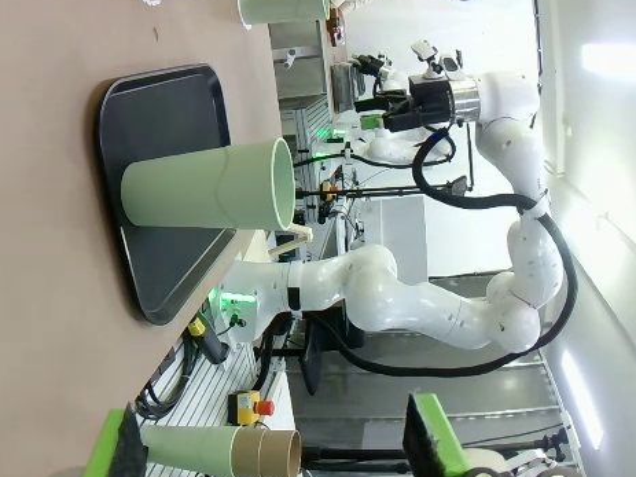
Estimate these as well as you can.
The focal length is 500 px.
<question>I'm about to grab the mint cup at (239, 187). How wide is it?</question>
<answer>7.0 cm</answer>
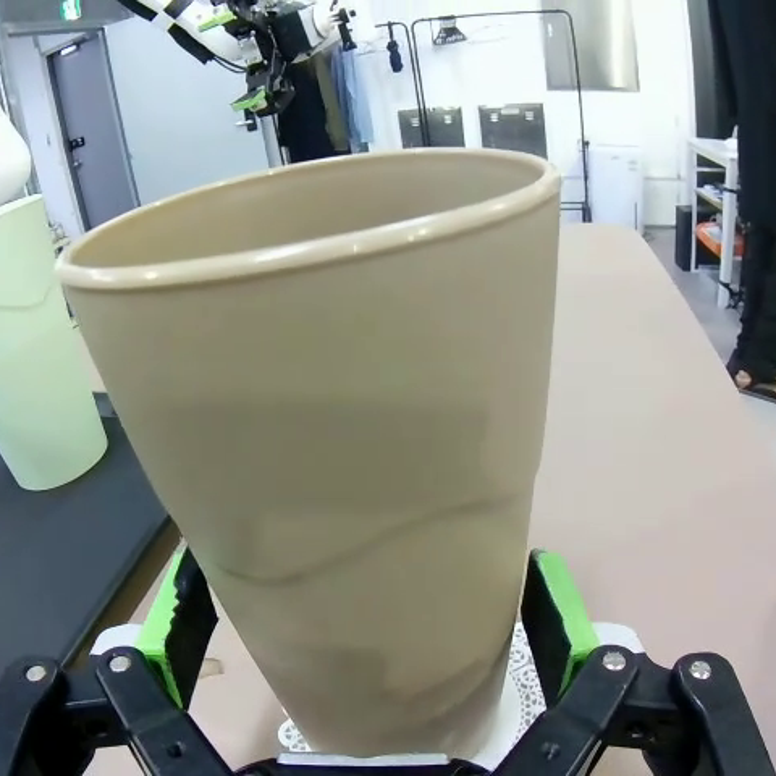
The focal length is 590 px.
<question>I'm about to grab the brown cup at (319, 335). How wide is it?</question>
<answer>6.0 cm</answer>
